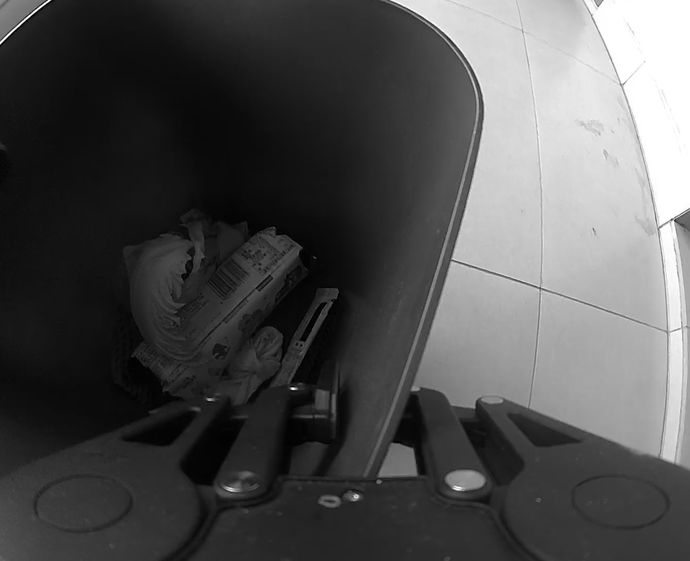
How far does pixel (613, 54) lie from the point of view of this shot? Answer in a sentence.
I'd estimate 641 millimetres.

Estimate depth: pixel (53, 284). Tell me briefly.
Looks like 206 millimetres.

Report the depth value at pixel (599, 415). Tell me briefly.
Roughly 364 millimetres from the viewpoint.

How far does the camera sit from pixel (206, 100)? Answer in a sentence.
Pixel (206, 100) sits about 195 millimetres away.

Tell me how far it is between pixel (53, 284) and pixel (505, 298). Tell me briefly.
Best guess: 424 millimetres.

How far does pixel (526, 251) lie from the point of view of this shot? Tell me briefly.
Around 419 millimetres.

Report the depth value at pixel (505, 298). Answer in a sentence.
Pixel (505, 298) sits about 395 millimetres away.

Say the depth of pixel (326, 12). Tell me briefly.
Approximately 125 millimetres.

